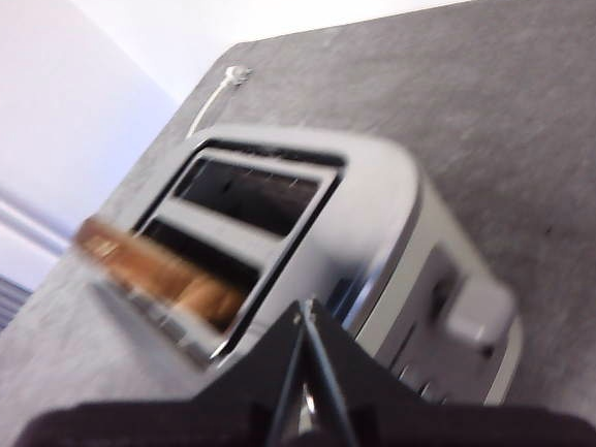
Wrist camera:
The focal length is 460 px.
depth reading for the spot at <561, 341> (centimetres): 29.9
estimated 3D distance, the spot at <482, 327> to the spot at <33, 180> (centimetres): 130.4
Euclidean the spot at <561, 341>–the spot at <3, 132> (centimetres): 127.9
3D dist the spot at <361, 159> to the spot at <1, 62> (centimetres): 120.1
